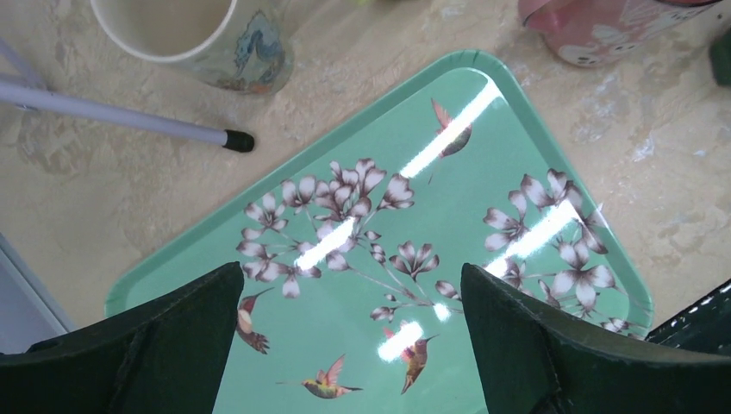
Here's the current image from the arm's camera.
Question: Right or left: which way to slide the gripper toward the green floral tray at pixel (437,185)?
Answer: Right.

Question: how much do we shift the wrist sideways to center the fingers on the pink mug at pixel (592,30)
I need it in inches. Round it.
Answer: Right 7 in.

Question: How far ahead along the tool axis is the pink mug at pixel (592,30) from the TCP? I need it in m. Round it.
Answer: Roughly 0.19 m.

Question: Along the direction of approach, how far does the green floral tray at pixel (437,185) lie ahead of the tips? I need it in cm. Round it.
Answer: Roughly 16 cm.

